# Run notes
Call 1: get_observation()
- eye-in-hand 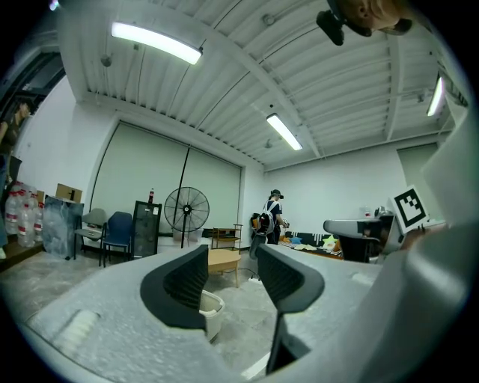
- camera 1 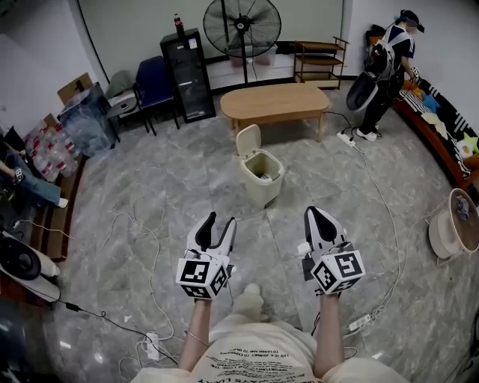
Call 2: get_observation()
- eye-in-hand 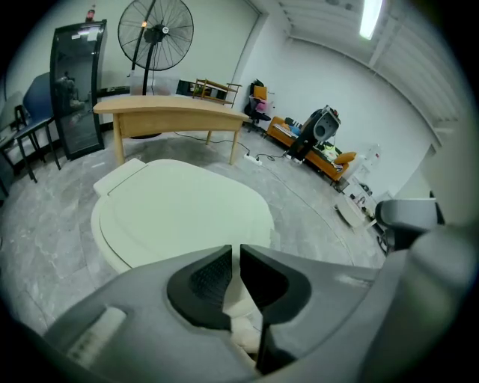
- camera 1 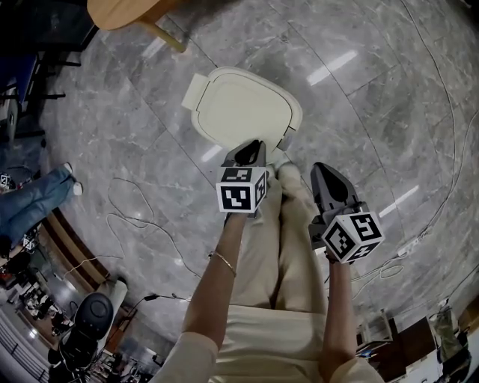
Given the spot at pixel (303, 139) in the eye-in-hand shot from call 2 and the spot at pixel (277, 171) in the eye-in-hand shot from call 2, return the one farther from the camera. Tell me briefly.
The spot at pixel (303, 139) in the eye-in-hand shot from call 2 lies farther out.
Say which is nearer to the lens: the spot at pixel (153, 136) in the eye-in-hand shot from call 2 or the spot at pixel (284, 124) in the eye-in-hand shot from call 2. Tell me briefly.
the spot at pixel (153, 136) in the eye-in-hand shot from call 2
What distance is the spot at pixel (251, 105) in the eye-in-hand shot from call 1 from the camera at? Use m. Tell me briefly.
Somewhere near 1.72 m.
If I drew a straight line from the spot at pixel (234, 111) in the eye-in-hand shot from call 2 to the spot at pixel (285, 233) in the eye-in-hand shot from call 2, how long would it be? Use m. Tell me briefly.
roughly 0.95 m
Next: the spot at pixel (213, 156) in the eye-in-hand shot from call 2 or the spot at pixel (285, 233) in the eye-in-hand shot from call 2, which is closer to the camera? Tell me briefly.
Going with the spot at pixel (285, 233) in the eye-in-hand shot from call 2.
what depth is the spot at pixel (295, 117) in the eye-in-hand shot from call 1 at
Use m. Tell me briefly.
It's 1.58 m away.
